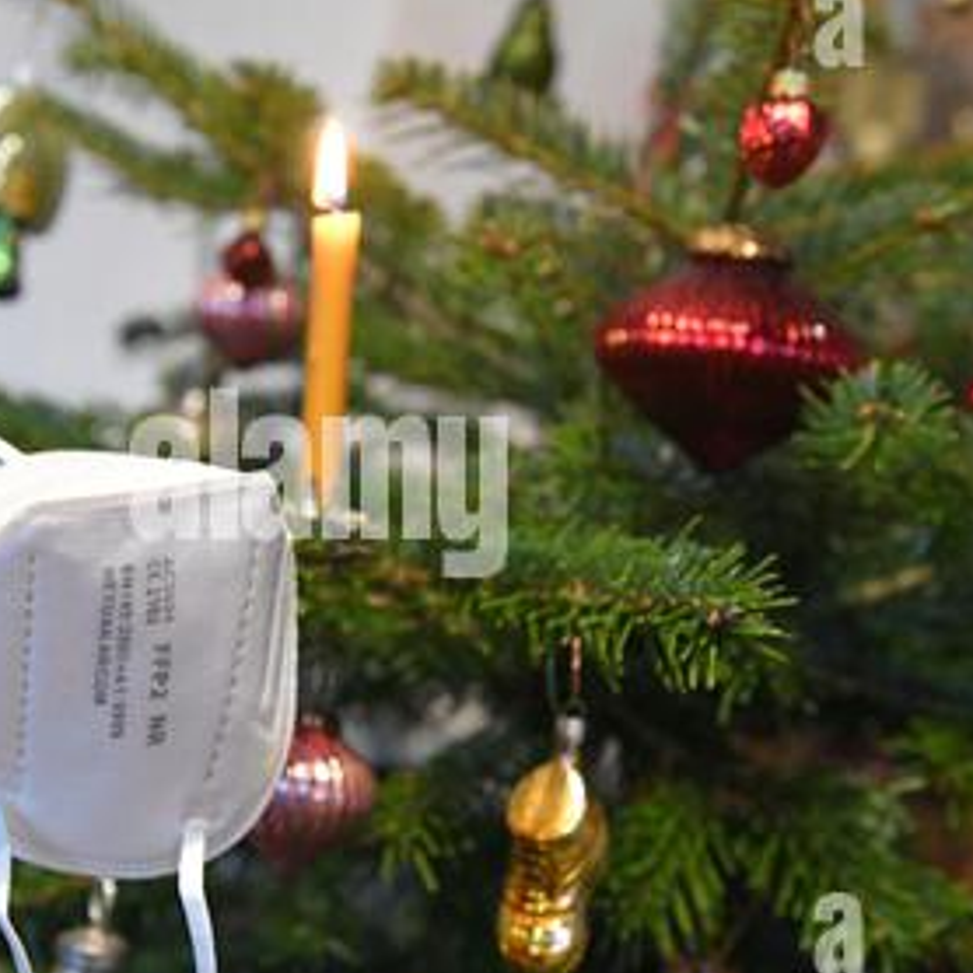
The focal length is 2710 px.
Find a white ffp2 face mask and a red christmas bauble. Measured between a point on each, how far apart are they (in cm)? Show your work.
White ffp2 face mask: pixel (75, 659), depth ≈ 65.7 cm
Red christmas bauble: pixel (722, 348), depth ≈ 77.0 cm
Difference across the image ≈ 19.3 cm
Depth difference = 77.0 - 65.7 = 11.3 cm
Straight-line distance = √(difference across the image² + depth difference²) = √(19.3² + 11.3²) = 22.4 cm
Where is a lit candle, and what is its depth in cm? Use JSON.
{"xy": [330, 309], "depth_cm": 75.9}
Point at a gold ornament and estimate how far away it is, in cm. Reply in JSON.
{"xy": [551, 866], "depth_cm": 75.0}
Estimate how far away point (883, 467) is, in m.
0.76
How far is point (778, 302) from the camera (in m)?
0.78
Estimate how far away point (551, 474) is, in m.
0.84
